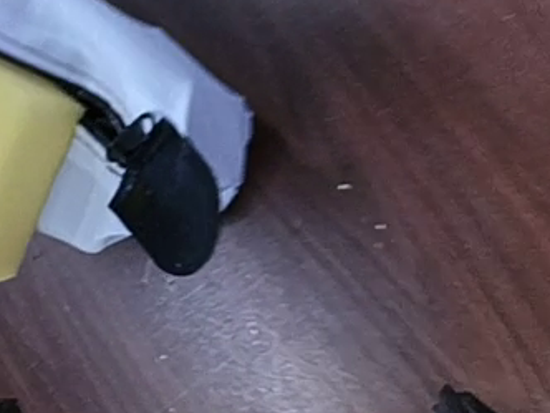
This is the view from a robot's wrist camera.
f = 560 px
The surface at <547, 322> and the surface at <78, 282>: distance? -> Looks like 8.7 inches.
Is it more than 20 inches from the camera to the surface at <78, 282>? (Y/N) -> N
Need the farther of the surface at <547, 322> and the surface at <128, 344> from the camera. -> Farther: the surface at <128, 344>
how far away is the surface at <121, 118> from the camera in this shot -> The depth is 6.1 inches.
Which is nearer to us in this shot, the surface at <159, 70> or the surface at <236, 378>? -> It looks like the surface at <159, 70> is nearer.
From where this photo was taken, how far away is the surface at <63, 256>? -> 10.9 inches or so.
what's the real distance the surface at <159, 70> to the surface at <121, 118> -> Close to 0.7 inches.
